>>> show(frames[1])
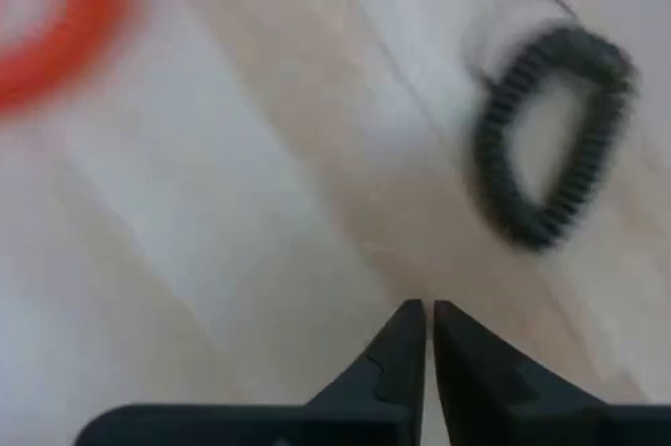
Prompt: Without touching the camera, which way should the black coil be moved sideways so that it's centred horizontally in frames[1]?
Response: left

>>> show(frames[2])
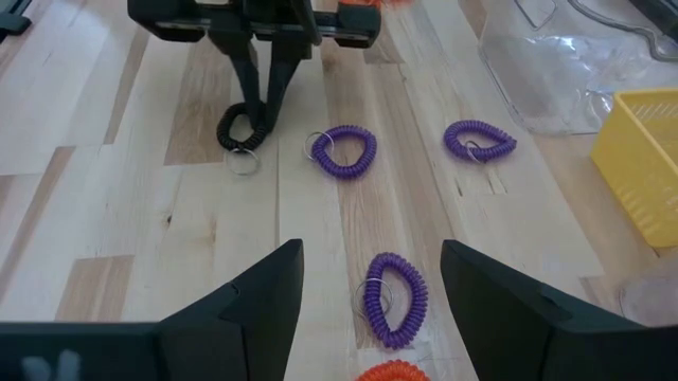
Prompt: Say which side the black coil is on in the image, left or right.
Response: left

